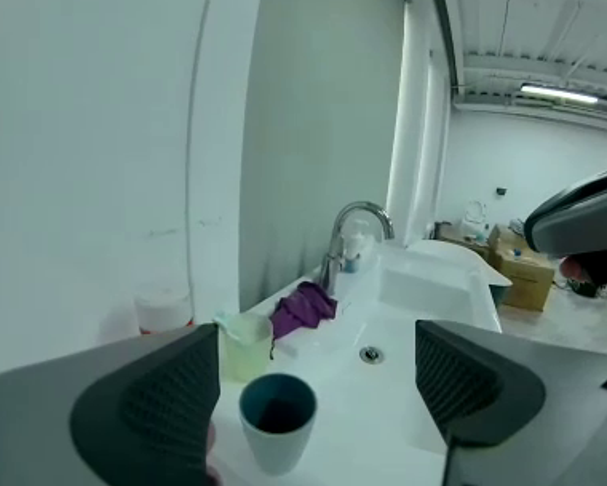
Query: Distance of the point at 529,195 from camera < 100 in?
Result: No
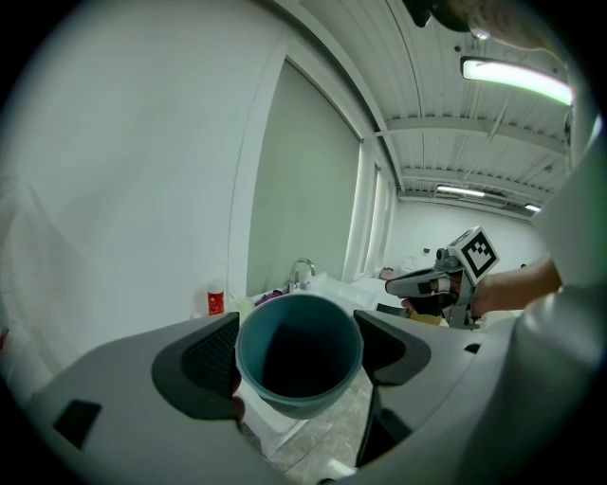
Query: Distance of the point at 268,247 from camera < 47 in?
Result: Yes
